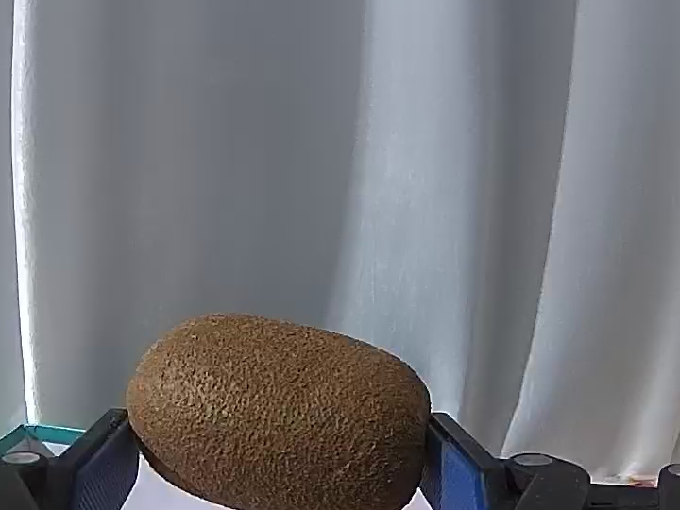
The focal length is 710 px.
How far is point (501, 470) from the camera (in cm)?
9.5
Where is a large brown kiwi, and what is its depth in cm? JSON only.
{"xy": [256, 415], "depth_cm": 11.8}
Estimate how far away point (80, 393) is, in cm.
46.0
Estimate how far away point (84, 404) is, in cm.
46.4
